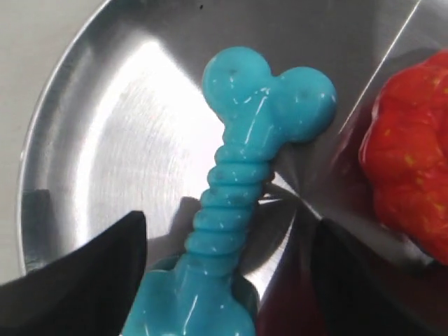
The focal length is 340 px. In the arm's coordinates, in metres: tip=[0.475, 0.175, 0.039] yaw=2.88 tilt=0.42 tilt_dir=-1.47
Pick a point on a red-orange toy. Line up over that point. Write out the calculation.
Red-orange toy: pixel (409, 161)
Where the gripper would land: (233, 238)
Error right in the image ≈ 0.062 m
Error up in the image ≈ 0.032 m
Image right, in the arm's axes = (cos(yaw), sin(yaw)) = (cos(2.88), sin(2.88)) = (-0.966, 0.259)
Image up, in the arm's axes = (-sin(yaw), cos(yaw)) = (-0.259, -0.966)
Move = error right × image right + error up × image up = 0.062 × (-0.966, 0.259) + 0.032 × (-0.259, -0.966) = (-0.068, -0.015) m
Target = tip + move = (0.475, 0.175) + (-0.068, -0.015) = (0.407, 0.160) m
Distance to move = √((-0.068)² + (-0.015)²) = 0.070 m
Lined up before the move (within 0.02 m)? 0.070 ≥ 0.02, so no
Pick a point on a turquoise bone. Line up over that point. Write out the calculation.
Turquoise bone: pixel (241, 176)
Where the gripper would land: (233, 238)
Error right in the image ≈ 0.003 m
Error up in the image ≈ 0.025 m
Image right, in the arm's axes = (cos(yaw), sin(yaw)) = (cos(2.88), sin(2.88)) = (-0.966, 0.259)
Image up, in the arm's axes = (-sin(yaw), cos(yaw)) = (-0.259, -0.966)
Move = error right × image right + error up × image up = 0.003 × (-0.966, 0.259) + 0.025 × (-0.259, -0.966) = (-0.009, -0.023) m
Target = tip + move = (0.475, 0.175) + (-0.009, -0.023) = (0.466, 0.152) m
Distance to move = √((-0.009)² + (-0.023)²) = 0.025 m
Lined up before the move (within 0.02 m)? 0.025 ≥ 0.02, so no
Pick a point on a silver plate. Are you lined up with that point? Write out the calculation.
Silver plate: pixel (120, 134)
Where the gripper would land: (233, 238)
Error right in the image ≈ -0.059 m
Error up in the image ≈ 0.043 m
Image right, in the arm's axes = (cos(yaw), sin(yaw)) = (cos(2.88), sin(2.88)) = (-0.966, 0.259)
Image up, in the arm's axes = (-sin(yaw), cos(yaw)) = (-0.259, -0.966)
Move = error right × image right + error up × image up = -0.059 × (-0.966, 0.259) + 0.043 × (-0.259, -0.966) = (0.046, -0.057) m
Target = tip + move = (0.475, 0.175) + (0.046, -0.057) = (0.521, 0.118) m
Distance to move = √(0.046² + (-0.057)²) = 0.073 m
Lined up (within 0.02 m)? 0.073 ≥ 0.02, so no
